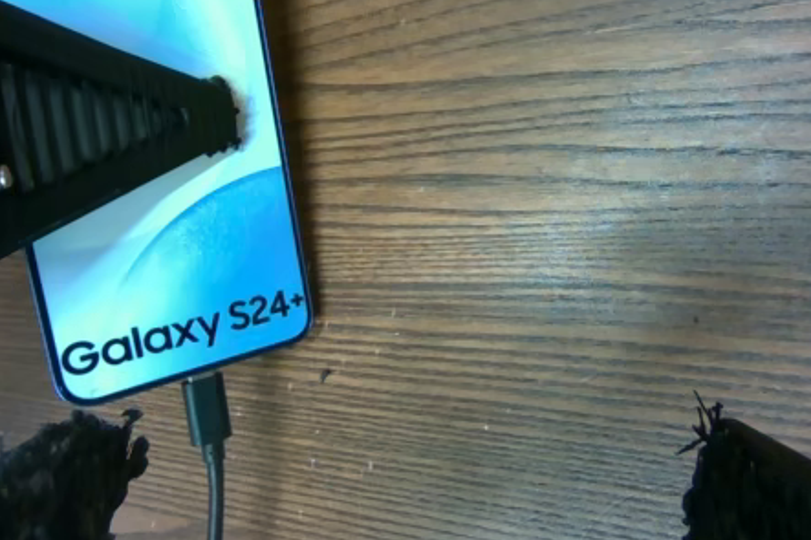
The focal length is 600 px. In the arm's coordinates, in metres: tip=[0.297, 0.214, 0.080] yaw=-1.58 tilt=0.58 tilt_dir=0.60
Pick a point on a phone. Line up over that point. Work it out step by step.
Phone: pixel (171, 277)
Spot straight below the gripper: (523, 355)
Offset right in the picture: about -0.094 m
Offset up in the picture: about 0.024 m
Picture right, in the arm's axes = (cos(yaw), sin(yaw)) = (cos(-1.58), sin(-1.58)) = (-0.009, -1.000)
Picture up, in the arm's axes = (-sin(yaw), cos(yaw)) = (1.000, -0.009)
Move = offset right * picture right + offset up * picture up = -0.094 * (-0.009, -1.000) + 0.024 * (1.000, -0.009) = (0.025, 0.094) m
Goal = tip + move = (0.297, 0.214) + (0.025, 0.094) = (0.322, 0.308) m
Length of the move = sqrt(0.025^2 + 0.094^2) = 0.097 m
Already lined up (within 0.02 m)? 0.097 >= 0.02, so no
